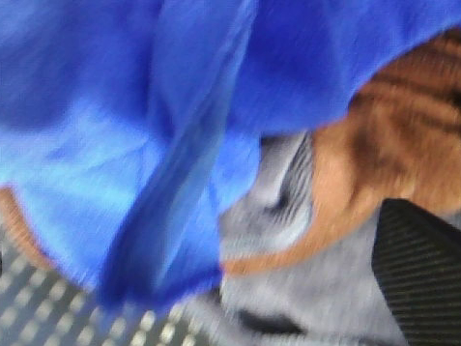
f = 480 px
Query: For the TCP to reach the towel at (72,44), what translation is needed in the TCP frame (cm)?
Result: 3.2 cm to the left; 4.1 cm up; 3.5 cm forward
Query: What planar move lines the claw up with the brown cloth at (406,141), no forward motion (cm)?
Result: 7.3 cm to the right; 0.6 cm up
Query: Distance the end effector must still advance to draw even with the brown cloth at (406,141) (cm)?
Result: about 4.2 cm
